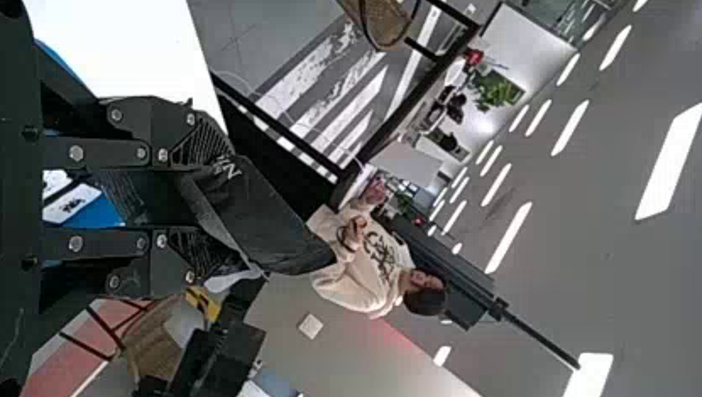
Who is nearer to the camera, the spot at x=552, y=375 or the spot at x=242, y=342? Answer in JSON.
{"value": "spot at x=242, y=342"}
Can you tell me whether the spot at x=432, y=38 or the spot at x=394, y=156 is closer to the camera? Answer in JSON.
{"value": "spot at x=394, y=156"}
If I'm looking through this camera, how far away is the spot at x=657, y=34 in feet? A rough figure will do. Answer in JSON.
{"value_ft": 17}
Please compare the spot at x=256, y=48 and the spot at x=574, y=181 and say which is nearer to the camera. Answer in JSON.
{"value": "spot at x=256, y=48"}
